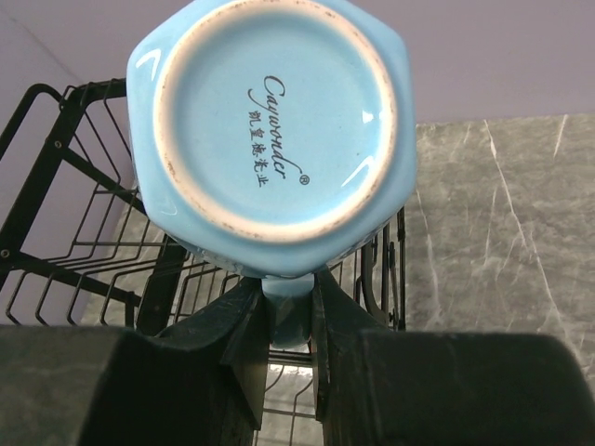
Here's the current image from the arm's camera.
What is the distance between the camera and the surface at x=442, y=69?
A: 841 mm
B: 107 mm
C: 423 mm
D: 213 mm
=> C: 423 mm
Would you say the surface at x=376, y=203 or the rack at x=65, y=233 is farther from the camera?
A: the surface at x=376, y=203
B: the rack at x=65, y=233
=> B: the rack at x=65, y=233
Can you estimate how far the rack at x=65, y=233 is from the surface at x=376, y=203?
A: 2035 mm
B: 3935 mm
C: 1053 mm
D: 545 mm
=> D: 545 mm
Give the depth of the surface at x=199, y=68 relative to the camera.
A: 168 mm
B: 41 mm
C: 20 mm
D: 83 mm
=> D: 83 mm
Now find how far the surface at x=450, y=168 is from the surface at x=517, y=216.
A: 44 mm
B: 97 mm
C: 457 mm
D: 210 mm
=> B: 97 mm
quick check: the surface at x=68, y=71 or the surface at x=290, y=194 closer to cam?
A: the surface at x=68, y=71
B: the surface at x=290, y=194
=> B: the surface at x=290, y=194
